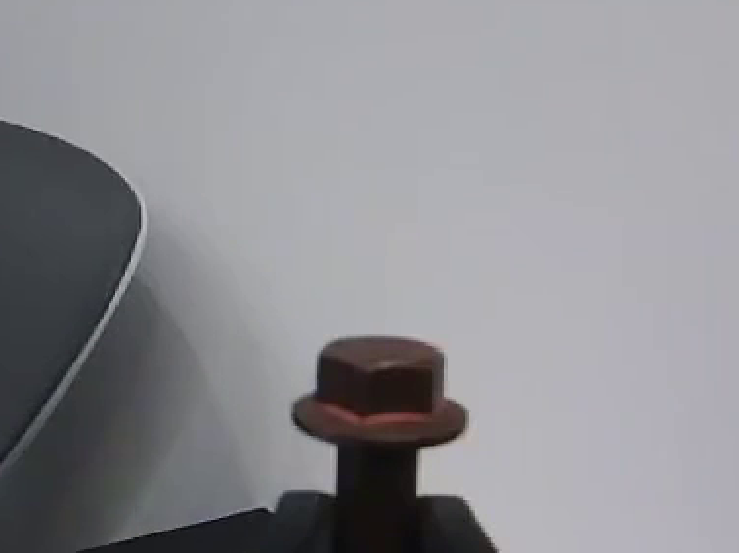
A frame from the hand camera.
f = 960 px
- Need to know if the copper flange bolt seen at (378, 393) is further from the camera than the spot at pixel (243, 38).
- no
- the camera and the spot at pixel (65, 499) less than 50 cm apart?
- no
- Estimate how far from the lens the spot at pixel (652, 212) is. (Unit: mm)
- Roughly 674 mm from the viewpoint.
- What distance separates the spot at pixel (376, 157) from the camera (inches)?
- Somewhere near 31.5 in.
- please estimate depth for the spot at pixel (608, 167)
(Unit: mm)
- Looks like 689 mm.
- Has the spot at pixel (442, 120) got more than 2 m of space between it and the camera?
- no
